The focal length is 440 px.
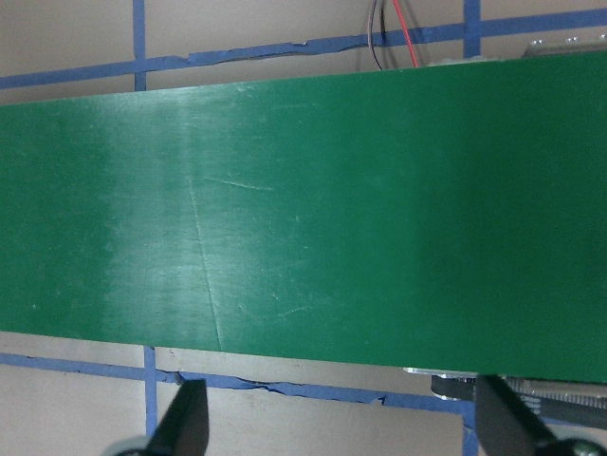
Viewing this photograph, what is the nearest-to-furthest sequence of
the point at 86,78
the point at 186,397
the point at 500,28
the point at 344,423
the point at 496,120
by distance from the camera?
1. the point at 186,397
2. the point at 496,120
3. the point at 500,28
4. the point at 344,423
5. the point at 86,78

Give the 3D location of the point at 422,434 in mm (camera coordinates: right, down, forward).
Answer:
(77, 139, 294)

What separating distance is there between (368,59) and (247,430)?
0.916ft

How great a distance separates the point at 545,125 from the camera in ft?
0.653

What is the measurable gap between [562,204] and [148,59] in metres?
0.294

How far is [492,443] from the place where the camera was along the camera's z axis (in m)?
0.133

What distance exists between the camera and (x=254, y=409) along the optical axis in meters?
0.326

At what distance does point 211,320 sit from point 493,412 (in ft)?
0.524

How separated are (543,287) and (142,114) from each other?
9.10 inches

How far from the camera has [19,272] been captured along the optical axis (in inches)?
11.19

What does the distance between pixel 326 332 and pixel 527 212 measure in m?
0.114

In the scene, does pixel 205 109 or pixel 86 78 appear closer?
pixel 205 109

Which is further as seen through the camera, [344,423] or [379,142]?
[344,423]

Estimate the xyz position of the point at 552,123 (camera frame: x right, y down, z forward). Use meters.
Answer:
(0.111, -0.047, 0.198)

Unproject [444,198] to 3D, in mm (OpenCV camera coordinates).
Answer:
(66, -14, 213)

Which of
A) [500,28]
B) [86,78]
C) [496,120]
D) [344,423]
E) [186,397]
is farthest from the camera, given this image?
[86,78]

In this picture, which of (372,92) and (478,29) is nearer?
(372,92)

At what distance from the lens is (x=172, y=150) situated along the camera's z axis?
0.251m

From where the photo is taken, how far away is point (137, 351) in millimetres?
350

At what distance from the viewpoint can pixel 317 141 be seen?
8.98 inches

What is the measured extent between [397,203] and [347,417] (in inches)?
6.73

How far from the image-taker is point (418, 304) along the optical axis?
0.217 m

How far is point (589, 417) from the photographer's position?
214 mm
